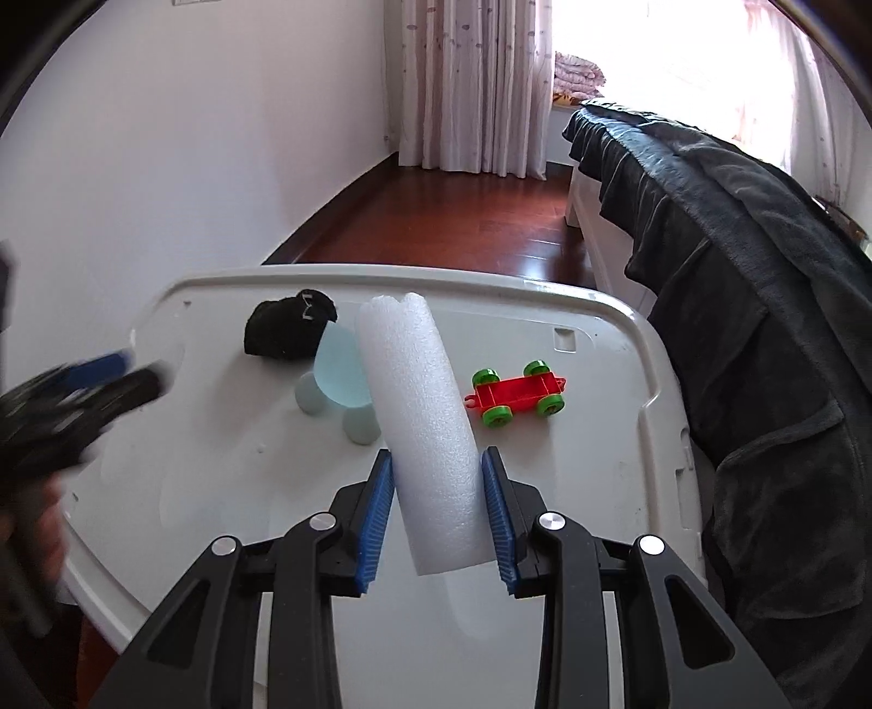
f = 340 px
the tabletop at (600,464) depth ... 211 millimeters
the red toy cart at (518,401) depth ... 225 millimeters
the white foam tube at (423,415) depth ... 121 millimeters
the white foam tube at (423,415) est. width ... 33 millimeters
